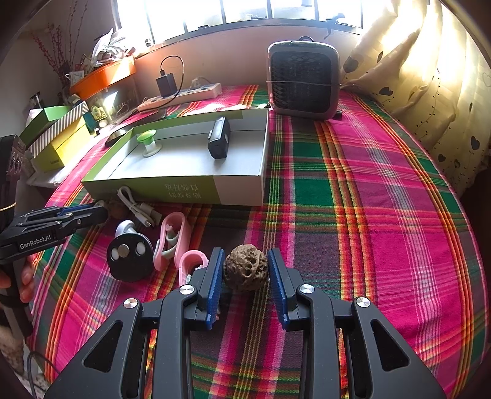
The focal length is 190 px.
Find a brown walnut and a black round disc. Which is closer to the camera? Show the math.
Brown walnut: pixel (245, 268), depth ≈ 10.7 cm
Black round disc: pixel (130, 252), depth ≈ 12.9 cm
Compare the depths: 10.7 < 12.9
Closer: brown walnut
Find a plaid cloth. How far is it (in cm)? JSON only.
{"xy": [384, 215], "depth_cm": 14.2}
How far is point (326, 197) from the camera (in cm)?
16.5
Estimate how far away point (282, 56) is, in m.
0.210
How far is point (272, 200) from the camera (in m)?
0.171
